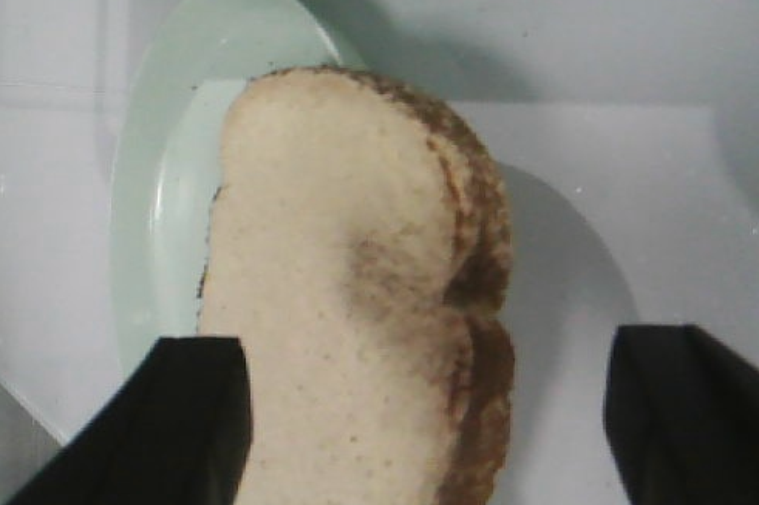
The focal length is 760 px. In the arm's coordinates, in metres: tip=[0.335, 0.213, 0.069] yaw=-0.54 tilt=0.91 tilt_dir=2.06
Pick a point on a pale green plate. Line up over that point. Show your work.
Pale green plate: at (240, 28)
Spot straight below the gripper: (644, 344)
Offset right in the picture ≈ -0.132 m
Offset up in the picture ≈ 0.091 m
Picture right, in the arm's axes = (cos(yaw), sin(yaw)) = (cos(-0.54), sin(-0.54)) = (0.858, -0.514)
Picture up, in the arm's axes = (-sin(yaw), cos(yaw)) = (0.514, 0.858)
Move = offset right · picture right + offset up · picture up = -0.132 · (0.858, -0.514) + 0.091 · (0.514, 0.858) = (-0.066, 0.146) m
Target = tip + move = (0.335, 0.213) + (-0.066, 0.146) = (0.269, 0.359) m
Length of the move = √((-0.066)² + 0.146²) = 0.160 m
Lined up to begin with (within 0.02 m)? 0.160 ≥ 0.02, so no
